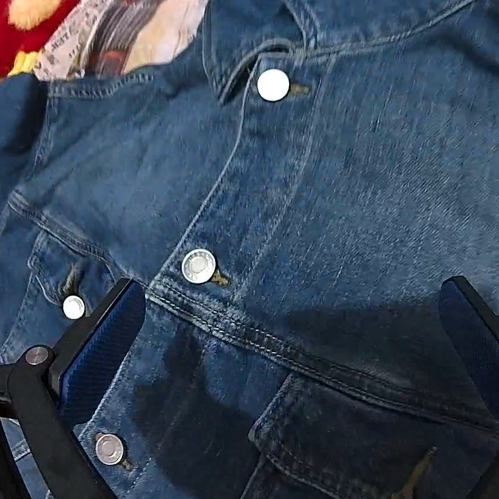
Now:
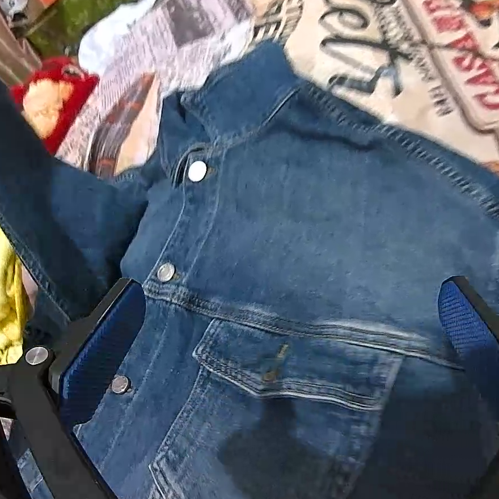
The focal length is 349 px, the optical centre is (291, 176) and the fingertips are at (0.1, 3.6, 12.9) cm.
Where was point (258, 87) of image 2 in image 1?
out of view
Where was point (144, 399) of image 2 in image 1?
[155, 489]
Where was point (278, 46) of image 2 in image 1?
out of view
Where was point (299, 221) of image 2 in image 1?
[466, 217]
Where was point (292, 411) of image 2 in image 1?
out of view
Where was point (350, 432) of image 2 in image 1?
out of view
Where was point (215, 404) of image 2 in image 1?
out of view
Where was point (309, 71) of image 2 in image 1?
out of view
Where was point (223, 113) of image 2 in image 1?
out of view
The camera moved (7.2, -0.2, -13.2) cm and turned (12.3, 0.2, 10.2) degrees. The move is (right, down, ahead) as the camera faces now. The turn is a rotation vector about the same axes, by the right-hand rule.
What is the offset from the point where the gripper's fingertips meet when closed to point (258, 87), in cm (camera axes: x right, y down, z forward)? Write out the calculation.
Match in image 1: out of view, so can't triangulate
Depth ≈ 29.9 cm
Right of the camera ≈ -2.9 cm
Down from the camera ≈ -7.8 cm
From the fingertips = (right, down, depth) − fingertips = (-2.9, -7.8, 29.9) − (0.1, 3.6, 12.9) = (-3.0, -11.4, 17.0) cm
Between the fingers? no
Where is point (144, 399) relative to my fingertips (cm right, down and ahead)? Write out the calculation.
Match in image 1: (155, 489)
Lens distortion: too large to triangulate
Depth ≈ 19.3 cm
Right of the camera ≈ -10.4 cm
Down from the camera ≈ 15.7 cm
From the fingertips = (right, down, depth) − fingertips = (-10.4, 15.7, 19.3) − (0.1, 3.6, 12.9) = (-10.5, 12.1, 6.4) cm
Between the fingers? no
